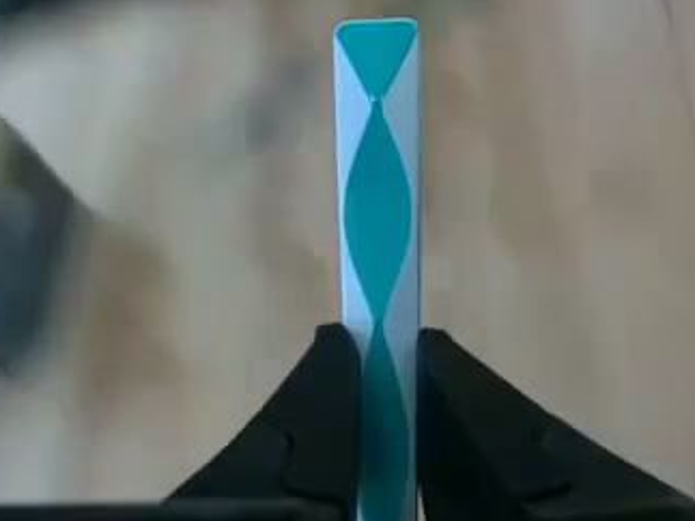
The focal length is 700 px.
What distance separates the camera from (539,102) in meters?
0.34

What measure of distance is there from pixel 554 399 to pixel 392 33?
0.21 metres

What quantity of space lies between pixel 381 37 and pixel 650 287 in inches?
8.64

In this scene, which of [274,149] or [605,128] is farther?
[274,149]

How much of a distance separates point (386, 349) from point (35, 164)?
0.36 m

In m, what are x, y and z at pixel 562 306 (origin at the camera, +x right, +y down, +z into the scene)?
(0.087, 0.018, 0.285)

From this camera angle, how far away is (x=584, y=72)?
33.6cm

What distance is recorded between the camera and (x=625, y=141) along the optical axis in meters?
0.31

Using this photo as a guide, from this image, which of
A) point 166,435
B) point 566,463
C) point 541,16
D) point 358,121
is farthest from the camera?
point 541,16

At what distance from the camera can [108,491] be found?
323 millimetres

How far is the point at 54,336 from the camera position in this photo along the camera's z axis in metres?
0.38

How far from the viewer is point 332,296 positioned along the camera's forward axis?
12.89 inches

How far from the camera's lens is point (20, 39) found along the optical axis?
56.4 cm

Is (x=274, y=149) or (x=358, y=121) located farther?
(x=274, y=149)

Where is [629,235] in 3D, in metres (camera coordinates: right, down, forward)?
(0.115, -0.010, 0.289)

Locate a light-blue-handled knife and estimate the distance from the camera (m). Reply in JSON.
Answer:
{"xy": [377, 274], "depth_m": 0.095}

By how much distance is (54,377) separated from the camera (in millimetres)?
370

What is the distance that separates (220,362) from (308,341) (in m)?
0.05
